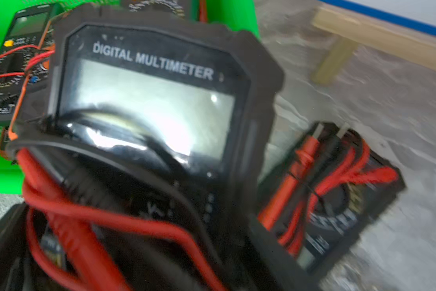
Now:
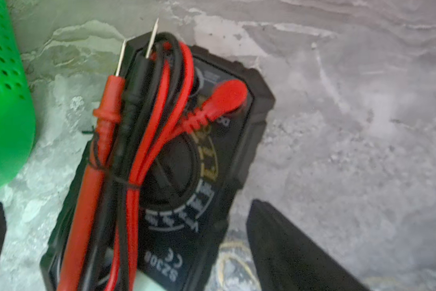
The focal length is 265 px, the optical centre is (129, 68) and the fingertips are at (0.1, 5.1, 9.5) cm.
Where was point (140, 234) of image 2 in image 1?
[308, 218]
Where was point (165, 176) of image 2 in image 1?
[327, 199]
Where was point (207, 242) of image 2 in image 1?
[346, 242]
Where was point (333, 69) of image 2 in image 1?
out of view
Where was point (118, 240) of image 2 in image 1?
[297, 214]
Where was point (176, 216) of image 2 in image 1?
[328, 221]
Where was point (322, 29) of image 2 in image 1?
out of view
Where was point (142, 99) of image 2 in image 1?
[333, 157]
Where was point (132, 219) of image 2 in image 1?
[310, 210]
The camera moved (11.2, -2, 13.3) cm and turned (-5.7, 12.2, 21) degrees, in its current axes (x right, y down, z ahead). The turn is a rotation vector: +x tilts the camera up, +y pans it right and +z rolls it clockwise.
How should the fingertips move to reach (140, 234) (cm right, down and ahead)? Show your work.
In image 1: (308, 218)
Lens distortion: small
Corrected for the turn = (308, 218) rotated by (5.7, -12.2, -21) degrees = (261, 118)
Disparity in x = 261 - 140 = 121 px
Pixels from centre = 261 - 129 = 132 px
Depth = (focal length * move right - pixels from centre * move ahead) / disparity = (265 * 11.2 - 132 * 13.3) / 121 = (2968 - 1755.6) / 121 = 1212.4 / 121 = 10.0 cm
Right of the camera ≈ 0.4 cm
Down from the camera ≈ 5.8 cm
From the fingertips = (right, down, depth) - fingertips = (0.4, 5.8, 10.0) - (0.1, 5.1, 9.5) = (0.3, 0.7, 0.5) cm
Is that point where the fingertips would close? yes
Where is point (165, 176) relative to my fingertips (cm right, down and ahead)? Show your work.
In image 1: (327, 199)
Lens distortion: small
Corrected for the turn = (327, 199) rotated by (5.7, -12.2, -21) degrees = (270, 97)
Disparity in x = 270 - 165 = 105 px
Pixels from centre = 270 - 129 = 141 px
Depth = (focal length * move right - pixels from centre * move ahead) / disparity = (265 * 11.2 - 141 * 13.3) / 105 = (2968 - 1875.3) / 105 = 1092.7 / 105 = 10.4 cm
Right of the camera ≈ 1.4 cm
Down from the camera ≈ 4.0 cm
From the fingertips = (right, down, depth) - fingertips = (1.4, 4.0, 10.4) - (0.1, 5.1, 9.5) = (1.3, -1.1, 0.9) cm
Is that point where the fingertips would close? maybe
